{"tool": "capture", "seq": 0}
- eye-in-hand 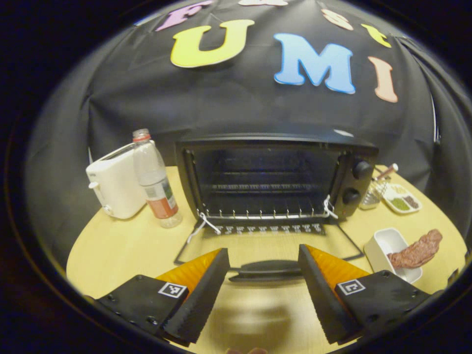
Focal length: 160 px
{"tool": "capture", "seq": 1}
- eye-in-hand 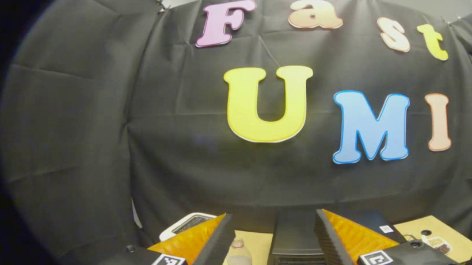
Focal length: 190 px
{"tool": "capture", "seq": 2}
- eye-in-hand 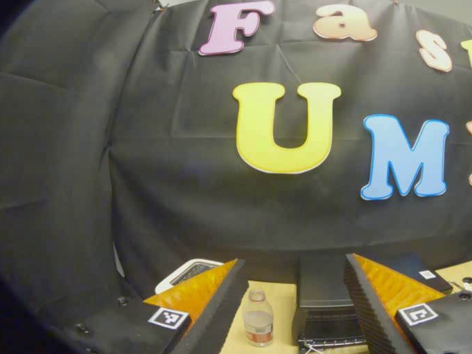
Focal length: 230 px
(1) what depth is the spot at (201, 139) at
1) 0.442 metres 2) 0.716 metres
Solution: 2
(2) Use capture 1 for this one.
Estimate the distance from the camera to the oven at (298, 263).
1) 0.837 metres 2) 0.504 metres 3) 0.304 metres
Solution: 3
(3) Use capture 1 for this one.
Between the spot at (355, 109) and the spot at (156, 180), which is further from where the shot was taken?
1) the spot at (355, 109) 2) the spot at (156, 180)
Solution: 2
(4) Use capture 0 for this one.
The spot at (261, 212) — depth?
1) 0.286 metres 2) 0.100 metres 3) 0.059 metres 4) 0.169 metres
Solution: 1
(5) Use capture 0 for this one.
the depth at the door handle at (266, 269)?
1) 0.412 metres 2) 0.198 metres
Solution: 2
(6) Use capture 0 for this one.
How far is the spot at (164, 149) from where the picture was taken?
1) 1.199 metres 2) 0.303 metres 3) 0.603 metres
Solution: 3
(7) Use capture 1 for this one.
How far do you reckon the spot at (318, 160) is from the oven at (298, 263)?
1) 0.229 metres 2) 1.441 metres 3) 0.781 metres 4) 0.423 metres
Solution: 4
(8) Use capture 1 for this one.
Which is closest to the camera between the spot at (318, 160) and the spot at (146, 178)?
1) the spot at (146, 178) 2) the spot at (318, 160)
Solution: 2
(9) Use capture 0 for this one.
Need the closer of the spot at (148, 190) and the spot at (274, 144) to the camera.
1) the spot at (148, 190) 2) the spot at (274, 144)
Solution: 2
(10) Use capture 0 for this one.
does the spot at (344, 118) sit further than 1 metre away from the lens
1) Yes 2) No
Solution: 2
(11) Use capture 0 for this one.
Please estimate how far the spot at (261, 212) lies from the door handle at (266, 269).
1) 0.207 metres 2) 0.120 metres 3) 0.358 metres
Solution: 2
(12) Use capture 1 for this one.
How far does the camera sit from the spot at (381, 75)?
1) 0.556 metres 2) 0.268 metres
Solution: 1
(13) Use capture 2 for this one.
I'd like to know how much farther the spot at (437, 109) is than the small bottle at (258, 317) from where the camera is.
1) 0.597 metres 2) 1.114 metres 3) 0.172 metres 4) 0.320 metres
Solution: 3
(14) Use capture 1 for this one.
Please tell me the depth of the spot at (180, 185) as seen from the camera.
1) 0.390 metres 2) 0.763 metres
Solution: 2
